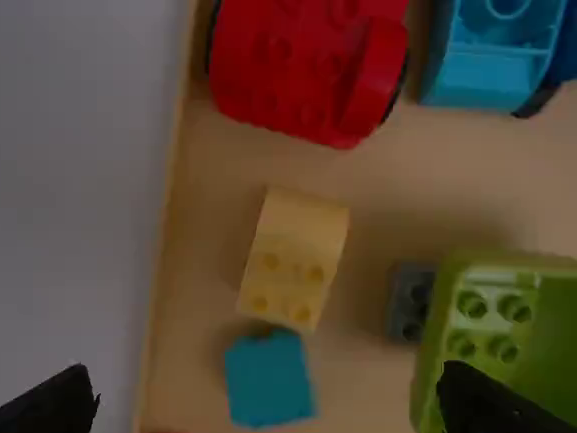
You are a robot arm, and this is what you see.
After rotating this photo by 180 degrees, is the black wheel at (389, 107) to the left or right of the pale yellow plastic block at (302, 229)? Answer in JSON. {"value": "left"}
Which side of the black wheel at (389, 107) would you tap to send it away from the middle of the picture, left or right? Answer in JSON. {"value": "left"}
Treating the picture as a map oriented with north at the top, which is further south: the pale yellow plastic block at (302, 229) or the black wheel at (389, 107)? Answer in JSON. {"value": "the pale yellow plastic block"}
